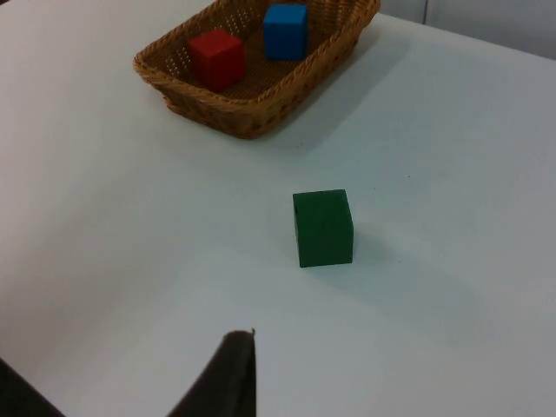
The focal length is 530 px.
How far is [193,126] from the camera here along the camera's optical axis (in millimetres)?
639

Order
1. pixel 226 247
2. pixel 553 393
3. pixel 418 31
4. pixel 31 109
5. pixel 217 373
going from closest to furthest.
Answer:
pixel 217 373 < pixel 553 393 < pixel 226 247 < pixel 31 109 < pixel 418 31

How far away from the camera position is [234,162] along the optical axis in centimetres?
59.2

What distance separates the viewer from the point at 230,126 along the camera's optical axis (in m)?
0.602

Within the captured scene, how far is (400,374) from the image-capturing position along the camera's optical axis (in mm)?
414

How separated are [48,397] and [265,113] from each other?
13.59 inches

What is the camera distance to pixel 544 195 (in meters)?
0.527

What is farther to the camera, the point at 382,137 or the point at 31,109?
the point at 31,109

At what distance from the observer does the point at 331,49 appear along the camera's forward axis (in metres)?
0.618

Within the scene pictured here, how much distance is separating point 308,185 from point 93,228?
22.5cm

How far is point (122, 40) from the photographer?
78.4 cm

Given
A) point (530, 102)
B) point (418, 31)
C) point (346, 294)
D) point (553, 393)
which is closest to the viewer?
point (553, 393)

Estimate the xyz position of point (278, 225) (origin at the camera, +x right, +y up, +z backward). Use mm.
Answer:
(1, -2, -526)

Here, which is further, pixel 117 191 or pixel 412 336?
pixel 117 191

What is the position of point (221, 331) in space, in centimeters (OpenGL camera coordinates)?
(-4.7, -9.2, -45.0)

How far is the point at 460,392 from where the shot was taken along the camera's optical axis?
402mm

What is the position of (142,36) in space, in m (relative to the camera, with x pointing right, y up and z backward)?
(-0.200, 0.278, -0.790)

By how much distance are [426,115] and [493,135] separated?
7.7 centimetres

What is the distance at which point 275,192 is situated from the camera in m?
0.556

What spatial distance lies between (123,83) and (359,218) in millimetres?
386

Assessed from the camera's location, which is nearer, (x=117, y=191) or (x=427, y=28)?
(x=117, y=191)

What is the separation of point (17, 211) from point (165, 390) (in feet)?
0.902

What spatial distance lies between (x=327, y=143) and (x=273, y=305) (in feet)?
0.731
